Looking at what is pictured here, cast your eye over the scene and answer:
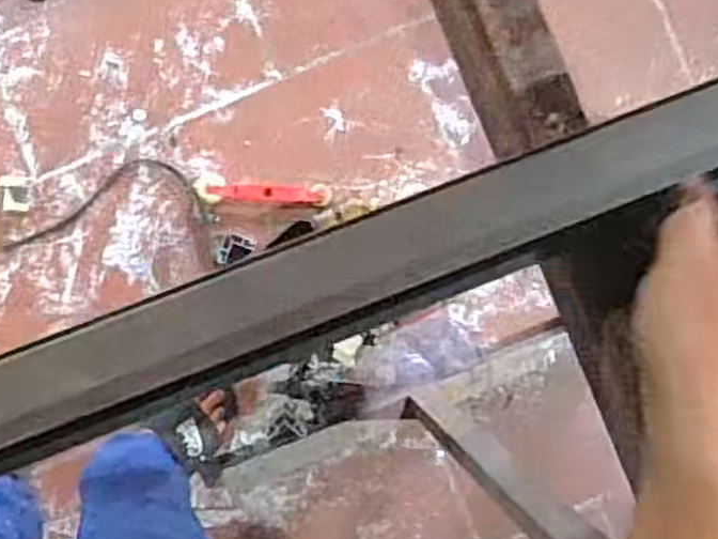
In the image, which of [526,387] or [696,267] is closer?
[696,267]

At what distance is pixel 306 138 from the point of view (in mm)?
1272

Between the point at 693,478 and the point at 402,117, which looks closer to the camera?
the point at 693,478

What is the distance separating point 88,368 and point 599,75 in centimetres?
118.5

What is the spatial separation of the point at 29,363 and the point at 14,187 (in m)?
0.92

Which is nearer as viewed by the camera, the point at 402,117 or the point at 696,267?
the point at 696,267

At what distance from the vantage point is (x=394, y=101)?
50.49 inches

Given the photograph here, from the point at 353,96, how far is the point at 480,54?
84.6 cm

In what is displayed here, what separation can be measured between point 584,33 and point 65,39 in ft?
2.75

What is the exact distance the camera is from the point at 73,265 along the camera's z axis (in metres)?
1.22

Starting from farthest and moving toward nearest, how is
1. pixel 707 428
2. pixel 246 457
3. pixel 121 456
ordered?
pixel 246 457 > pixel 121 456 > pixel 707 428

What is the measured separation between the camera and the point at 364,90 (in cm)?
128.1

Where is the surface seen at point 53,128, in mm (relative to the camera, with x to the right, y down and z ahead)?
(-464, -213, 1203)

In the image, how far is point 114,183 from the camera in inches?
48.14

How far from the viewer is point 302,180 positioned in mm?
1265

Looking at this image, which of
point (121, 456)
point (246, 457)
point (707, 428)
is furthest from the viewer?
point (246, 457)

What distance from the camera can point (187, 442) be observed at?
1.21 meters

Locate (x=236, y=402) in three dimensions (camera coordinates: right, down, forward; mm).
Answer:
(-187, 200, 1263)

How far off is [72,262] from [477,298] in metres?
0.63

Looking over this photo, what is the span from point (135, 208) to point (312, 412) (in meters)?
0.41

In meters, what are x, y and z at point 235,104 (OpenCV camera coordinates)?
(-0.190, -0.254, 1.245)

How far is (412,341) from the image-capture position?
131.3cm

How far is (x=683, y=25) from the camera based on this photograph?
1.42 m
